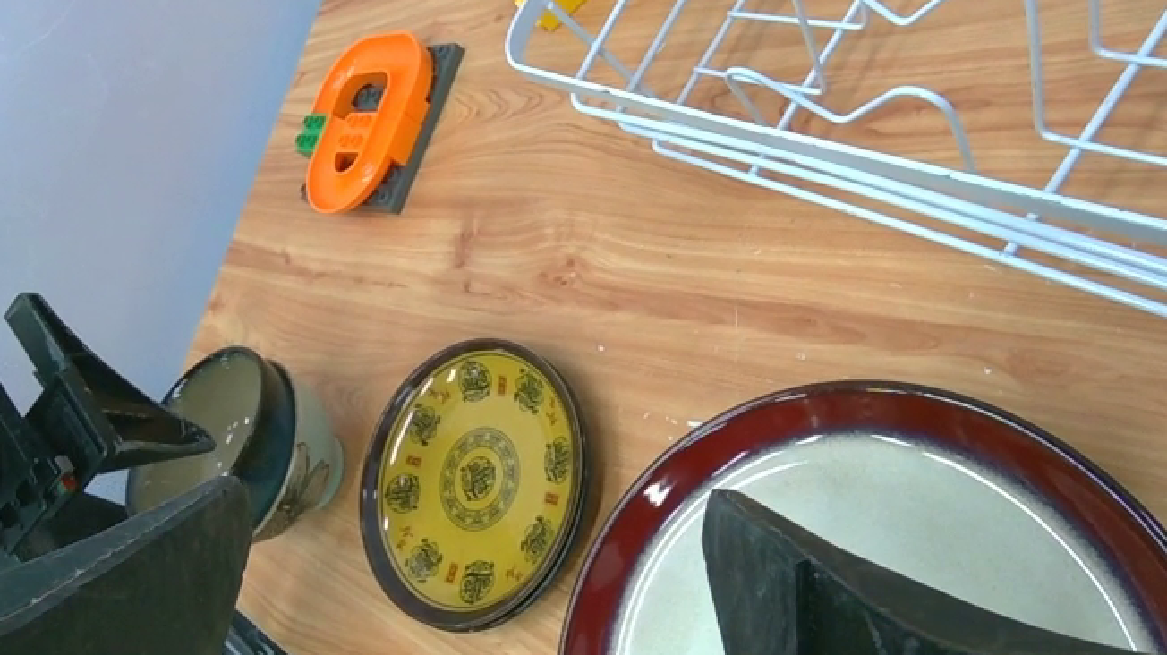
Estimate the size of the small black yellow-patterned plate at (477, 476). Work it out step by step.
True size ≈ 15.0 cm
Opposite edges: (444, 629), (505, 341)
Size in pixels = √((505 - 444)² + (629 - 341)²) = 294 px
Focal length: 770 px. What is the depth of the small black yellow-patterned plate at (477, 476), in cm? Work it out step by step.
Depth = focal length · true size / size in pixels = 770 · 15.0 / 294 = 39.3 cm
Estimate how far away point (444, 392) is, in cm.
43.6
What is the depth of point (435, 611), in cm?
39.2
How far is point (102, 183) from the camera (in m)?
0.66
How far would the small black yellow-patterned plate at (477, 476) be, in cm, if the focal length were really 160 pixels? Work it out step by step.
Depth = focal length · true size / size in pixels = 160 · 15.0 / 294 = 8.2 cm
